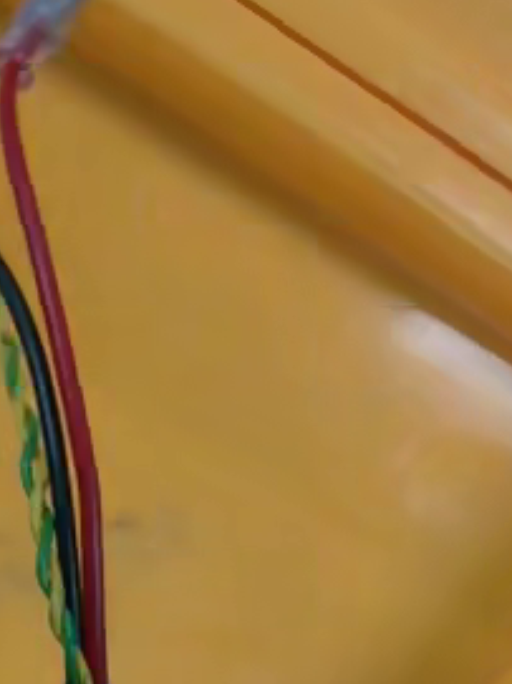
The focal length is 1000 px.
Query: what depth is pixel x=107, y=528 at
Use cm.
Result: I'd estimate 30.0 cm.
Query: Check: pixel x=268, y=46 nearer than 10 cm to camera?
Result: No
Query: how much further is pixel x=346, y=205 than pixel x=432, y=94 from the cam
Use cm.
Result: Roughly 4.0 cm.
